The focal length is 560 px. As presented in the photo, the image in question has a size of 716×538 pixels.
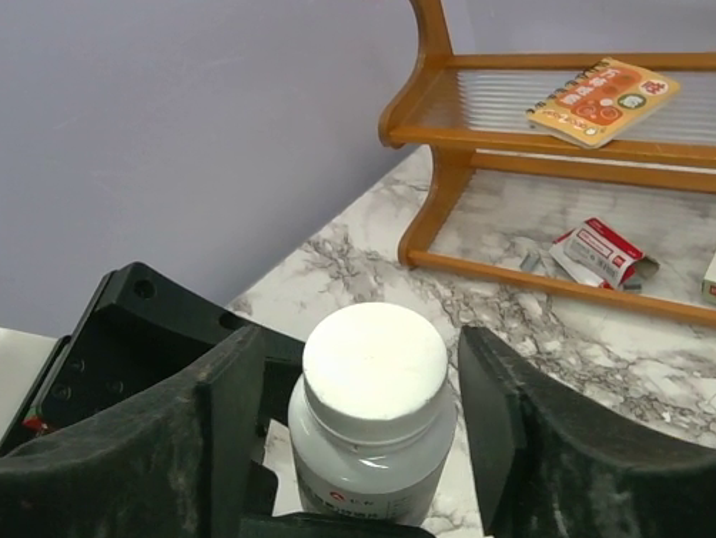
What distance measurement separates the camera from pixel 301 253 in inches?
28.37

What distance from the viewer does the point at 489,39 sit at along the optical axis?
812 millimetres

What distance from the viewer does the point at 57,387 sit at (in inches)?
6.97

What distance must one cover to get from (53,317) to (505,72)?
0.544 metres

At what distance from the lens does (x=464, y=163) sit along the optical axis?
68.1cm

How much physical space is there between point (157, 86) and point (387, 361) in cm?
53.4

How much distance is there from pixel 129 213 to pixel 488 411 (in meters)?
0.590

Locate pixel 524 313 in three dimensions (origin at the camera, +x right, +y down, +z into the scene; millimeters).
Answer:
(163, 43, 543)

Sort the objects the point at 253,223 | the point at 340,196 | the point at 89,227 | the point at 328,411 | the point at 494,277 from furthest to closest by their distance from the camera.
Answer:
the point at 340,196 → the point at 253,223 → the point at 89,227 → the point at 494,277 → the point at 328,411

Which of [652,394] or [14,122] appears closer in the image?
[652,394]

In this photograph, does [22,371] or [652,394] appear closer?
[22,371]

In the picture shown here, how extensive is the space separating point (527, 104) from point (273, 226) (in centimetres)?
37.0

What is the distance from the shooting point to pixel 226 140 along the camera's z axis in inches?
25.86

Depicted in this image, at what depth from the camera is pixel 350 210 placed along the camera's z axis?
746 millimetres

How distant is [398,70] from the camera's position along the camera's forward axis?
0.765 meters

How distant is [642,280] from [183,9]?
20.68 inches

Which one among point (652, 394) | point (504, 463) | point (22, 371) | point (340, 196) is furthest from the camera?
point (340, 196)

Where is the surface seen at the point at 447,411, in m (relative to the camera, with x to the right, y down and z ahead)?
(0.025, 0.041, 0.159)

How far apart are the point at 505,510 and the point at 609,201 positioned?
57.3 centimetres

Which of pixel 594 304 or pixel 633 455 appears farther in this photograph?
pixel 594 304

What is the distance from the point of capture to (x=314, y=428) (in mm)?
158

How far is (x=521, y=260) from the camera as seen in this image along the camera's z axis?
0.587 m

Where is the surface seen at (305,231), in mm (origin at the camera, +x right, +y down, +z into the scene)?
(-71, -51, 780)
